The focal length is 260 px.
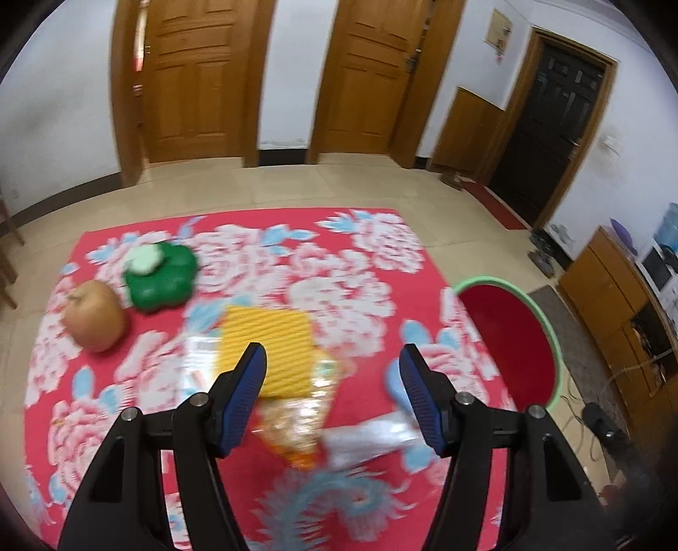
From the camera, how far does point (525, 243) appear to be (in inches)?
67.57

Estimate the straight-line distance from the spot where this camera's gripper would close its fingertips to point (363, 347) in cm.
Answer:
12.4

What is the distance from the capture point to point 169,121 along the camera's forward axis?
1.32m

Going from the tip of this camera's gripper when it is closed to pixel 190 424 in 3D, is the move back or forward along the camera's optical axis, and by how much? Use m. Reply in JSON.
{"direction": "back", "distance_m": 0.071}

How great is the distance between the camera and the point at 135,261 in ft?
0.70

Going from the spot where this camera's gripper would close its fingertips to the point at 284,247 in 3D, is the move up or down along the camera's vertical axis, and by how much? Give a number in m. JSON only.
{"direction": "up", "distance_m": 0.076}

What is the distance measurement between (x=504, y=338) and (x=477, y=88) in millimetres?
2346

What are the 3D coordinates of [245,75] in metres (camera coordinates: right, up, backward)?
(-0.586, 1.330, -1.228)

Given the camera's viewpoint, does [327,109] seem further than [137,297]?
Yes

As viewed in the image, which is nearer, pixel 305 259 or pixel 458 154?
pixel 305 259

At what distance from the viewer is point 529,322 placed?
359 mm

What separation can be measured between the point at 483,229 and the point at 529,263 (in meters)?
0.44

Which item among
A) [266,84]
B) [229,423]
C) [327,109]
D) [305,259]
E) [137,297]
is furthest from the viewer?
[327,109]

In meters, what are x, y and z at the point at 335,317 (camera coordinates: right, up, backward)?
(0.000, -0.038, -0.266)

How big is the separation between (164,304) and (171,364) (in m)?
0.07

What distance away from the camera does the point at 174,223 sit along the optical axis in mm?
318

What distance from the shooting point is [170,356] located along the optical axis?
198 mm

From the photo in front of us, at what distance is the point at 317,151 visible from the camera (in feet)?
5.62

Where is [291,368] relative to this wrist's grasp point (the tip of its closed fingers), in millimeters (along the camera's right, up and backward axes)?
(-32, -30, -52)

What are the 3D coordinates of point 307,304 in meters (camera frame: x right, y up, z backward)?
(-0.029, -0.025, -0.269)

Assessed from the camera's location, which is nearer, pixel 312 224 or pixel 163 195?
pixel 312 224

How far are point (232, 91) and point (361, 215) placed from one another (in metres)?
1.63

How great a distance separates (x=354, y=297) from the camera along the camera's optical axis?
11.35 inches

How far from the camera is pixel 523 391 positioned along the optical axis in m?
0.34

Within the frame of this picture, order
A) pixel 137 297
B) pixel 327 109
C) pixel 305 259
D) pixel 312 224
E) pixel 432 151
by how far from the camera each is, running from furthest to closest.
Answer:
pixel 432 151
pixel 327 109
pixel 312 224
pixel 305 259
pixel 137 297

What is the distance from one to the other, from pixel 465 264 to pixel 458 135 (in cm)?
145.7

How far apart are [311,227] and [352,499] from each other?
0.33 metres
